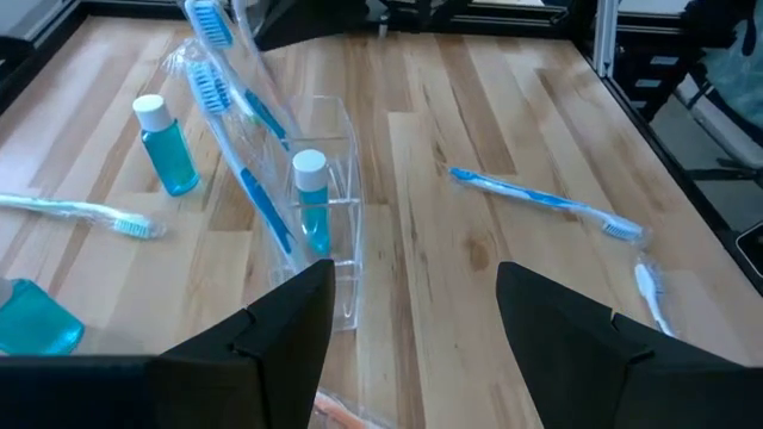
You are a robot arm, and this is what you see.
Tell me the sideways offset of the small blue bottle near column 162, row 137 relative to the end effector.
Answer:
Left: 0.190 m
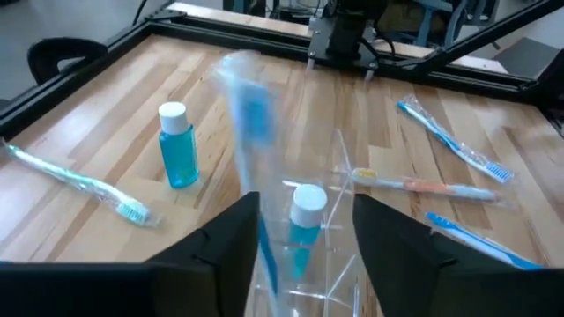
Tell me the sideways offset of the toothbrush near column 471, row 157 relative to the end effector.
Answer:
Right: 0.241 m
